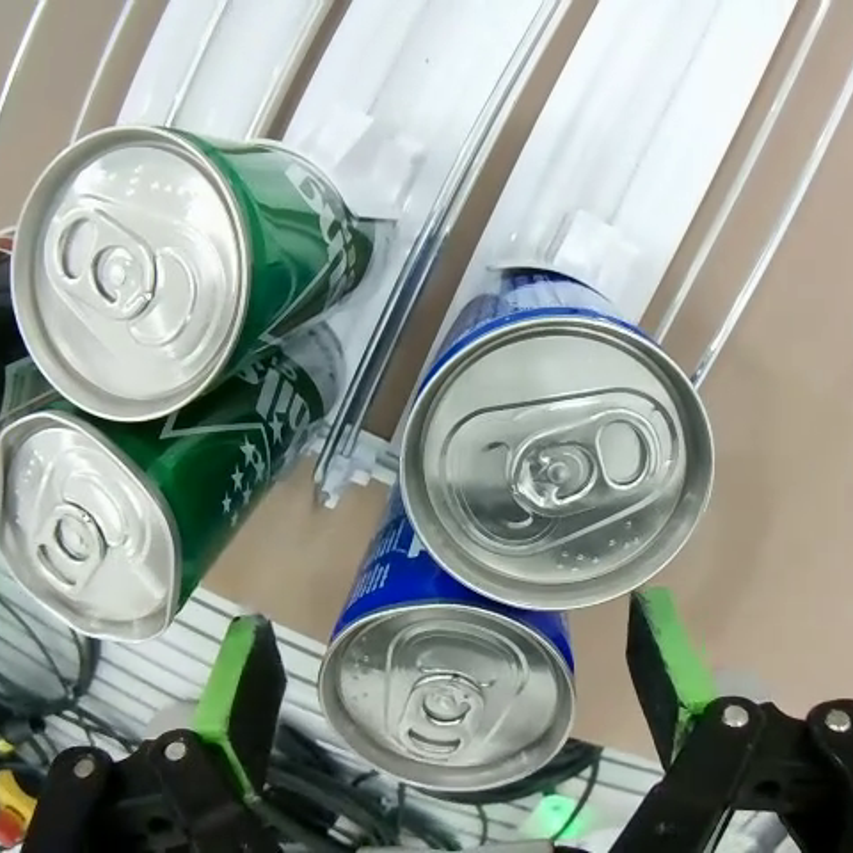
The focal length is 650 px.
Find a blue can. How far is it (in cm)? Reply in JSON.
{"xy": [557, 457], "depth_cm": 10.1}
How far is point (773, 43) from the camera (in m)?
0.19
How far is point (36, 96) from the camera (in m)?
0.20
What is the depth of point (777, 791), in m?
0.08
